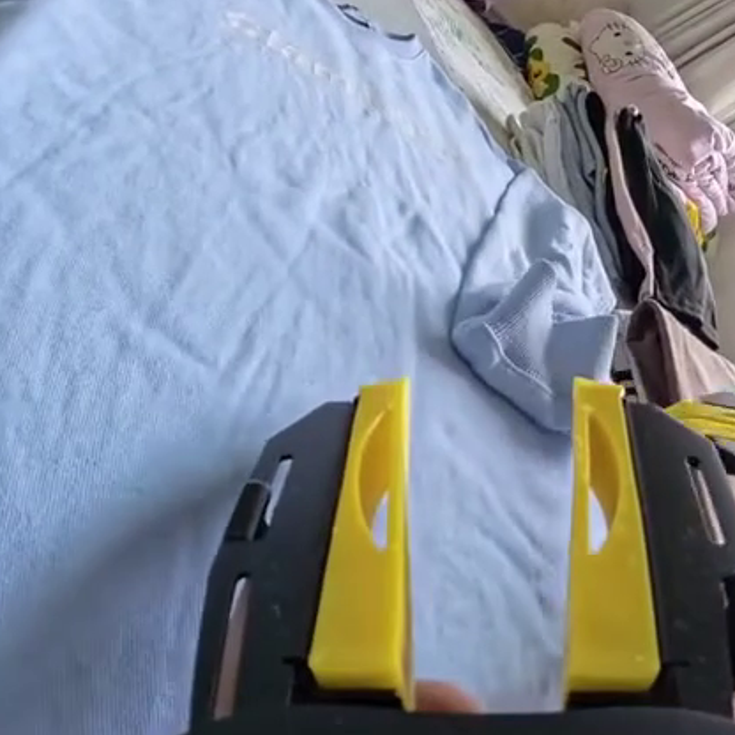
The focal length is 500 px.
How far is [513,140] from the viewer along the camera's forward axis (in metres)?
0.674

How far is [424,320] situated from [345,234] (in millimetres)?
60

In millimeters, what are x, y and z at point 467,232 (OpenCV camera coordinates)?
(71, -100, 354)

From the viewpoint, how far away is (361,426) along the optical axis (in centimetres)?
10.6

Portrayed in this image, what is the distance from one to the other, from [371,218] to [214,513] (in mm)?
189

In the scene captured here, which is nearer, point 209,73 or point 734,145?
point 209,73

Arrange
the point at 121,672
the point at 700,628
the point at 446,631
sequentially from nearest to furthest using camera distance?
the point at 700,628, the point at 121,672, the point at 446,631

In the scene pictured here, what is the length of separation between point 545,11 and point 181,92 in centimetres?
212.9

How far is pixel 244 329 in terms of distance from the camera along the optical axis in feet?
0.578

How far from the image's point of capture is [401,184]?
1.064ft

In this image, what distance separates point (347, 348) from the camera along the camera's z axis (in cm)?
20.6

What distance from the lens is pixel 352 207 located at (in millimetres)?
264

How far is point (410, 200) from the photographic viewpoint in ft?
1.043

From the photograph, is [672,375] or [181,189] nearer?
[181,189]

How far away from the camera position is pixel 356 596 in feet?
0.240

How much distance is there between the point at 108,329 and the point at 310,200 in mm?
132

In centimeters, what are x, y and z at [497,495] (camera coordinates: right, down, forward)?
(5.8, 5.9, 21.7)

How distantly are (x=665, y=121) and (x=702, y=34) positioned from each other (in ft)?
3.082

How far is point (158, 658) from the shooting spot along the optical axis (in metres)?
0.104

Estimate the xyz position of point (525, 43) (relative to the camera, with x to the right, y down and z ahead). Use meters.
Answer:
(0.489, -1.138, 1.449)

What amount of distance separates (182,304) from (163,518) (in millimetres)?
71

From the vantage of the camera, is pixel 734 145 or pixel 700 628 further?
pixel 734 145

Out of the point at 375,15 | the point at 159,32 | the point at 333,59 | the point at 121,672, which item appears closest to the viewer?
the point at 121,672
